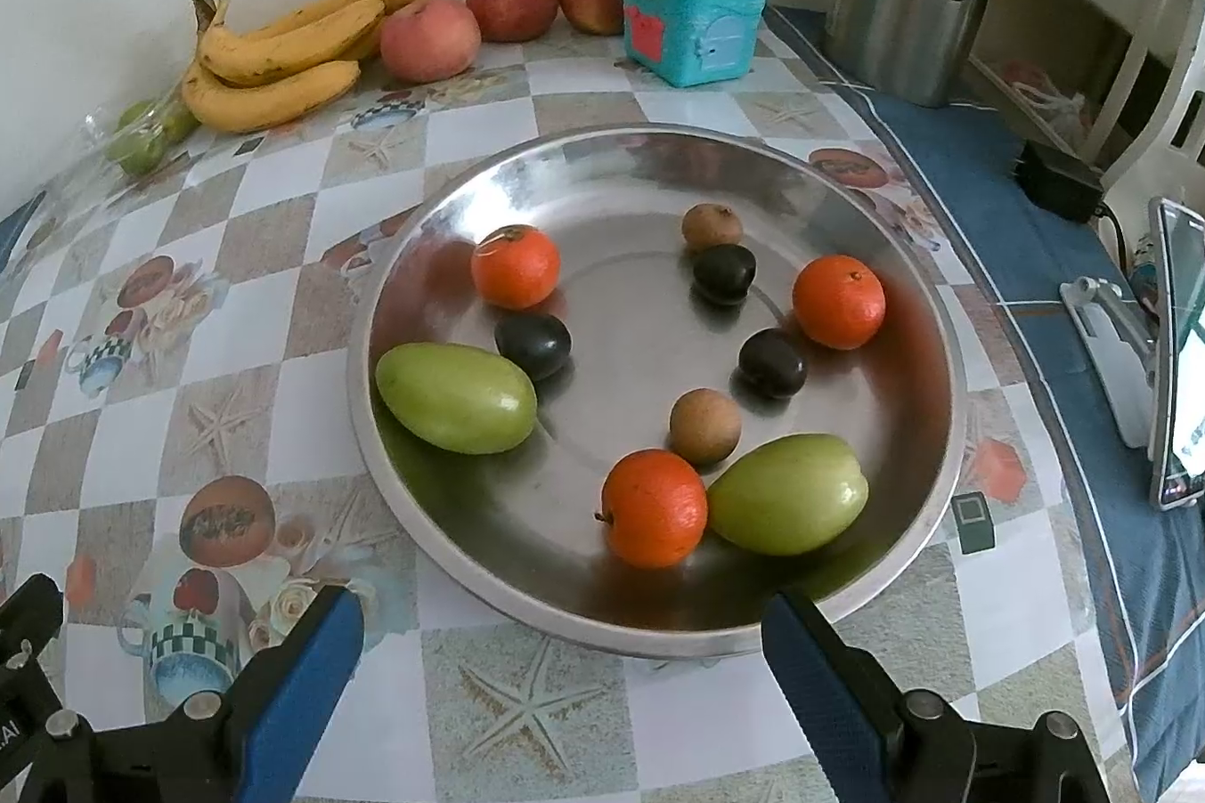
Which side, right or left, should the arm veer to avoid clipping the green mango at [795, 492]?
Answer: left
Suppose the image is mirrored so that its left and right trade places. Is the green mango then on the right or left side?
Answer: left
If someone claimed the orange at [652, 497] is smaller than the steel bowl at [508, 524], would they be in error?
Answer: no
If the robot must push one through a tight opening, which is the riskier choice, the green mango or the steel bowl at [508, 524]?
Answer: the steel bowl
